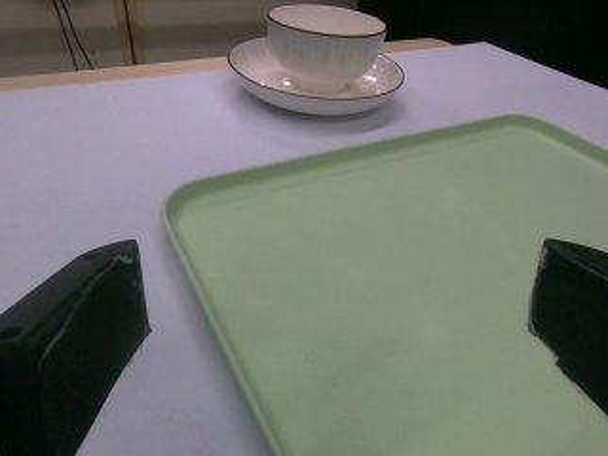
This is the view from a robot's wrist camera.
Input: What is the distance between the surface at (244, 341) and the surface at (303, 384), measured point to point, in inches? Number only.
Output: 1.4
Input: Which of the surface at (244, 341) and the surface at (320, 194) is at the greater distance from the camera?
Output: surface at (320, 194)
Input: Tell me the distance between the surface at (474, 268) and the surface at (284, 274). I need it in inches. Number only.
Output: 4.6
